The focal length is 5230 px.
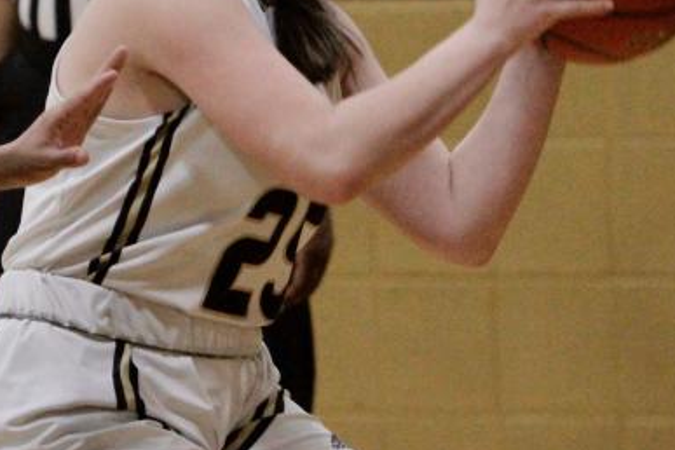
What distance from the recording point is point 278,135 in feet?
20.8

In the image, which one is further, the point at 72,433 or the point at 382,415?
the point at 382,415

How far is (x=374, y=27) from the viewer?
38.5ft

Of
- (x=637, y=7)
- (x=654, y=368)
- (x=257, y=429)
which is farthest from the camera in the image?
(x=654, y=368)

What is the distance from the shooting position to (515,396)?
11.7 meters

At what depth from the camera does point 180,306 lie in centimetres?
692

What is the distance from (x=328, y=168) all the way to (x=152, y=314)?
2.65 ft

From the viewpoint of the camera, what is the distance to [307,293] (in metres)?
8.92

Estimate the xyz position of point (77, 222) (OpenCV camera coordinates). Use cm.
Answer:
(-35, 0, 698)

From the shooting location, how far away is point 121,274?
6.91 meters

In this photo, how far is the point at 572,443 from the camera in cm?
1164

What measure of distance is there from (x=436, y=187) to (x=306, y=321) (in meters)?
2.17

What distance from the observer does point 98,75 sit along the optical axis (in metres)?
6.71

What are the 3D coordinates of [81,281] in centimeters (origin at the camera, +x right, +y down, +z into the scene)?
(-34, 8, 694)

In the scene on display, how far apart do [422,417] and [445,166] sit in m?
4.84

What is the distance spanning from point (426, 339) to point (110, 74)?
512cm

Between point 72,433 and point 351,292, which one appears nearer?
point 72,433

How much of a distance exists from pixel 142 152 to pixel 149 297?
20 cm

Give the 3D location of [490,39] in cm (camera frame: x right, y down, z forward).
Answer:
(17, -21, 590)

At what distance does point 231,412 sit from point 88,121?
48cm

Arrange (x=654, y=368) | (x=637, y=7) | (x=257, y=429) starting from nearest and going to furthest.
(x=637, y=7)
(x=257, y=429)
(x=654, y=368)

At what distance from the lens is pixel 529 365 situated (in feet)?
38.2

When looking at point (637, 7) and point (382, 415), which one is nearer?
point (637, 7)
